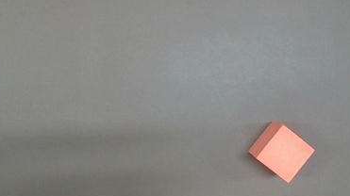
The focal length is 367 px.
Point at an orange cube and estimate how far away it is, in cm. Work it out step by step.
Position in the image: (281, 152)
Endpoints: (260, 134), (301, 166)
Size in the image = sqrt((301 - 260)**2 + (166 - 134)**2) = 52 px
Real size ~ 7.5 cm
Depth = focal length * real size / size in the image = 367 * 7.5 / 52 = 52.9 cm
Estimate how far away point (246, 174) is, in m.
0.58
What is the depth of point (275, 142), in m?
0.52
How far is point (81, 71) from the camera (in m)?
0.58
